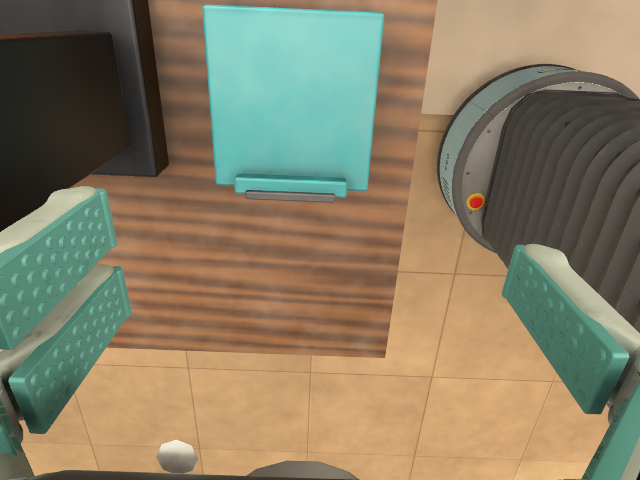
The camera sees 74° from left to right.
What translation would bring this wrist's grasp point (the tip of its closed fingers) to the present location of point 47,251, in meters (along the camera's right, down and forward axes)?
(-0.061, -0.004, -0.035)

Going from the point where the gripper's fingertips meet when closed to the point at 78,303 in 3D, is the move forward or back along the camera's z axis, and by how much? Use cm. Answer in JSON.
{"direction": "back", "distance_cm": 1.8}

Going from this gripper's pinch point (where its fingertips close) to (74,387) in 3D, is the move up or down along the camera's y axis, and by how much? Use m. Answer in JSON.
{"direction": "down", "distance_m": 0.031}

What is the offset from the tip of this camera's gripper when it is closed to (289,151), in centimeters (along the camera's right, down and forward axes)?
(-2.5, -8.5, 24.1)

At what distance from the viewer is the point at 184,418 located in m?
1.874

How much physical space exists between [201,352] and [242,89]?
1.519 metres

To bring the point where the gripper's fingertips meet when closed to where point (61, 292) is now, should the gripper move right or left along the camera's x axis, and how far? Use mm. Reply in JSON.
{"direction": "left", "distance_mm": 61}

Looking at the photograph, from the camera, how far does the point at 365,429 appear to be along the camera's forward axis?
1.895m

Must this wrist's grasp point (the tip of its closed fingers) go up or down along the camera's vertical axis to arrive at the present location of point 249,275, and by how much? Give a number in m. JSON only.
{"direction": "down", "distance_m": 0.037}

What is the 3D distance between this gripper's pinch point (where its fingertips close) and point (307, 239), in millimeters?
363

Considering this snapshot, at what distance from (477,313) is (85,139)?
5.004ft

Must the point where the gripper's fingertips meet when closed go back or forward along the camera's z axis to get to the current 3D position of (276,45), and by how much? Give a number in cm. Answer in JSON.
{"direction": "forward", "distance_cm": 20.2}

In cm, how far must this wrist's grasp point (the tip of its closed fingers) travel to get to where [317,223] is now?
35.4

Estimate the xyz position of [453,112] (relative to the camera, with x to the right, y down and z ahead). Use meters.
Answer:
(0.392, -0.374, 1.245)

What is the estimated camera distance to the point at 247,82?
0.347 m

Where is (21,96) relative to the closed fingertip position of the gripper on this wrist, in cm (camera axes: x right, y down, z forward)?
(-17.7, -9.3, 12.1)

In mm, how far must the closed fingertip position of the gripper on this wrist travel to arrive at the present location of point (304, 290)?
400

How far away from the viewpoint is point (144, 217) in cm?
48.4

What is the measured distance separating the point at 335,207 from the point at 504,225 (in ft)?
2.254

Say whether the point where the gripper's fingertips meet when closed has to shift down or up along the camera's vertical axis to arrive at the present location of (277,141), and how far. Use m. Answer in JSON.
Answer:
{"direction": "up", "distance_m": 0.093}
